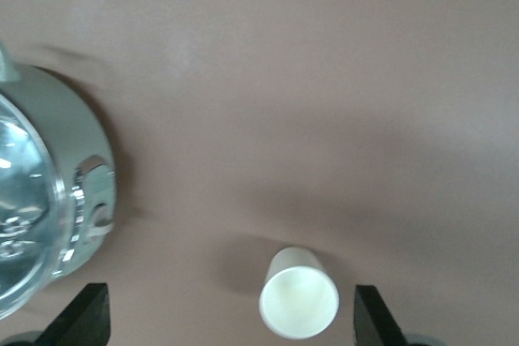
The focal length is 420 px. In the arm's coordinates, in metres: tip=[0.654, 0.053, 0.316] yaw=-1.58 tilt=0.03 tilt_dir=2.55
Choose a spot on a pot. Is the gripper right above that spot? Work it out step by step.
Pot: pixel (14, 178)
Going straight down, the gripper lands at: (254, 171)
Offset right in the image ≈ -0.257 m
Offset up in the image ≈ 0.004 m
Image right, in the arm's axes = (cos(yaw), sin(yaw)) = (cos(-1.58), sin(-1.58)) = (-0.009, -1.000)
Image up, in the arm's axes = (-sin(yaw), cos(yaw)) = (1.000, -0.009)
Move = offset right × image right + offset up × image up = -0.257 × (-0.009, -1.000) + 0.004 × (1.000, -0.009) = (0.006, 0.257) m
Goal = tip + move = (0.654, 0.053) + (0.006, 0.257) = (0.660, 0.310) m
Distance to move = √(0.006² + 0.257²) = 0.257 m
Lined up (within 0.02 m)? 0.257 ≥ 0.02, so no
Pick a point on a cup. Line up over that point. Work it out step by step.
Cup: pixel (298, 300)
Going straight down, the gripper lands at: (254, 171)
Offset right in the image ≈ 0.046 m
Offset up in the image ≈ -0.123 m
Image right, in the arm's axes = (cos(yaw), sin(yaw)) = (cos(-1.58), sin(-1.58)) = (-0.009, -1.000)
Image up, in the arm's axes = (-sin(yaw), cos(yaw)) = (1.000, -0.009)
Move = offset right × image right + offset up × image up = 0.046 × (-0.009, -1.000) + (-0.123) × (1.000, -0.009) = (-0.123, -0.045) m
Goal = tip + move = (0.654, 0.053) + (-0.123, -0.045) = (0.531, 0.008) m
Distance to move = √((-0.123)² + (-0.045)²) = 0.131 m
Lined up already (within 0.02 m)? 0.131 ≥ 0.02, so no
